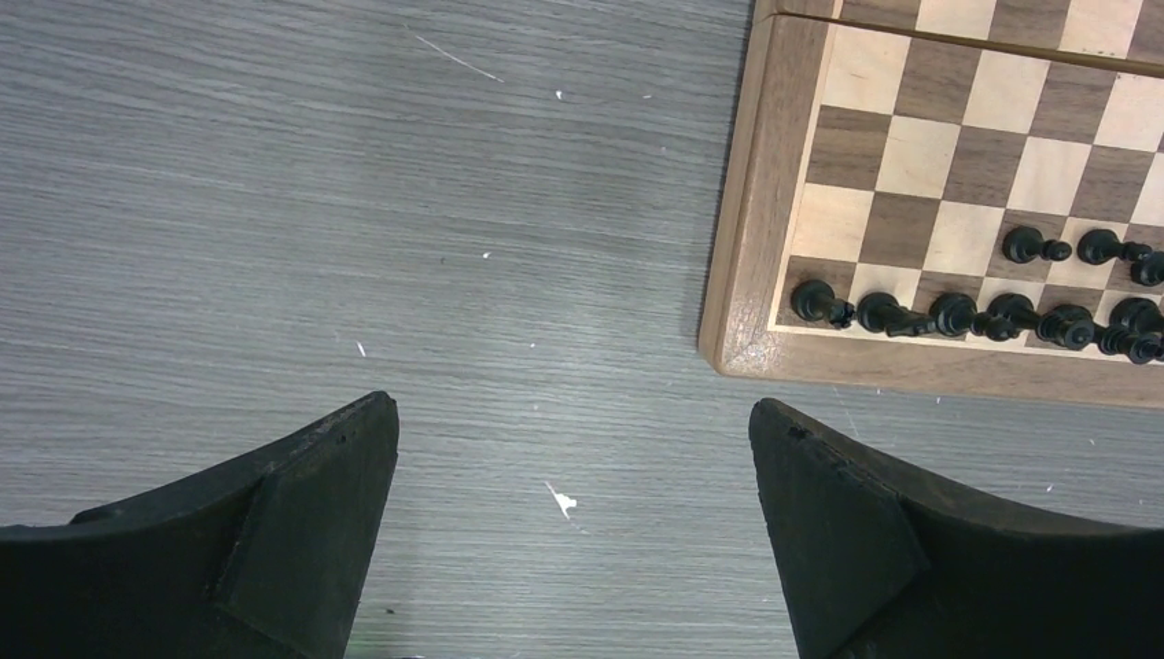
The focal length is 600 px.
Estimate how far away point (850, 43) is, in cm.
22.3
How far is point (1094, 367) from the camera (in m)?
0.28
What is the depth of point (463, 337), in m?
0.27
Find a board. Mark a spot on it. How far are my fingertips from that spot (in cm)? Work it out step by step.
Where the fingertips would meet: at (571, 404), depth ≈ 14.9 cm
Board: at (918, 143), depth ≈ 23.7 cm
Forward = object depth − fingertip depth = 23.7 − 14.9 = 8.8 cm
Right of the fingertips ≈ 13.9 cm
Down from the fingertips ≈ -9.4 cm
Total distance = √(forward² + right² + down²) = √(8.8² + 13.9² + (-9.4)²) = 18.9 cm
